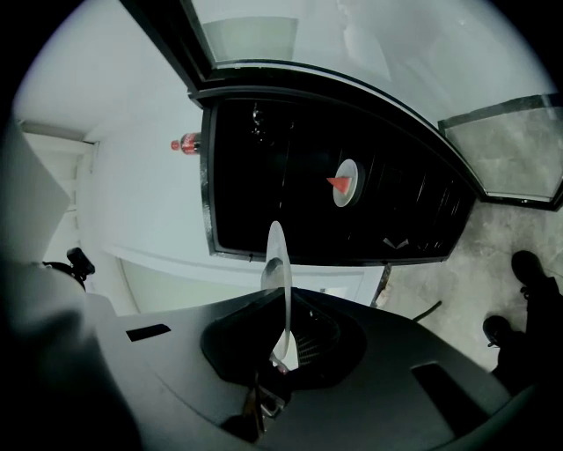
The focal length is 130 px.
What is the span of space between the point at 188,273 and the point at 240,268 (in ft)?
1.134

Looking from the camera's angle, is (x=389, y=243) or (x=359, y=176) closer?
(x=359, y=176)

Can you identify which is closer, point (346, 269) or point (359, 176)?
point (359, 176)

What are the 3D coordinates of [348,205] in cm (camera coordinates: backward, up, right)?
(-37.2, 5.8, 17.7)

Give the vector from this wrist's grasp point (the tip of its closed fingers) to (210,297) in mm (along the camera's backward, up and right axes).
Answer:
(-801, -528, -626)

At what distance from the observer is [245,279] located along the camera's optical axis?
72.5 cm

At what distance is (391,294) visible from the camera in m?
0.772

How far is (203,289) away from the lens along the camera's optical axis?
0.888m

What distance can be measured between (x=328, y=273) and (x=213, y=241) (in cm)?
70.3

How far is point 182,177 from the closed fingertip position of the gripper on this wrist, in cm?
81.2

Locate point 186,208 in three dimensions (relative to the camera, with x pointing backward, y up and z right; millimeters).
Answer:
(-625, 95, -569)

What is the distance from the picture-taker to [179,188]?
1.964 ft

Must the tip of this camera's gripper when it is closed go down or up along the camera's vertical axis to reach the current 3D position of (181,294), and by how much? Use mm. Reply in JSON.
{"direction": "down", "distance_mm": 544}

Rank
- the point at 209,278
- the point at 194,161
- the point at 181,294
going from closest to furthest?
the point at 194,161, the point at 209,278, the point at 181,294

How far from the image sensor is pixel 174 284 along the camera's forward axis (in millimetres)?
862

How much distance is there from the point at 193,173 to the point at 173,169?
135mm

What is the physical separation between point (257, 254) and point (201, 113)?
80.2 centimetres

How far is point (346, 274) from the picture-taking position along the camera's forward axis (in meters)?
0.803

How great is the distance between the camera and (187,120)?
0.508m

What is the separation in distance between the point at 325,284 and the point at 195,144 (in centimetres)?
92.2

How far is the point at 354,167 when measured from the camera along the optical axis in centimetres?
33.3

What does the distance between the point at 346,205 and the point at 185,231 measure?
81.8 centimetres

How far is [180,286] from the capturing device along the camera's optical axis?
87.1cm

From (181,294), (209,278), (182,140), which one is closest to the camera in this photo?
(182,140)

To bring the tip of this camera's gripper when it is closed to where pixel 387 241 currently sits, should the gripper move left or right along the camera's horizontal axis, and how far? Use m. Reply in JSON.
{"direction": "right", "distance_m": 0.365}

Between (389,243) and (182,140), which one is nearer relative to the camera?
(182,140)

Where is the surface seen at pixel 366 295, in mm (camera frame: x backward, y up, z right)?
(-867, -538, 593)
